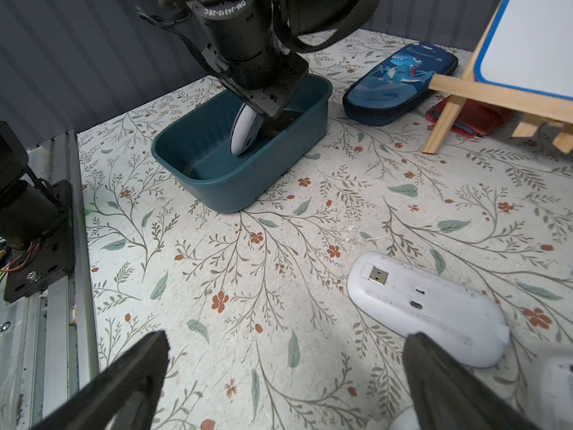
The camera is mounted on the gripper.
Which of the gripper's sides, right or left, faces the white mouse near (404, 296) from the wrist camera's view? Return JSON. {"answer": "right"}
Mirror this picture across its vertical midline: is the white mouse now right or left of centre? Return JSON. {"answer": "left"}
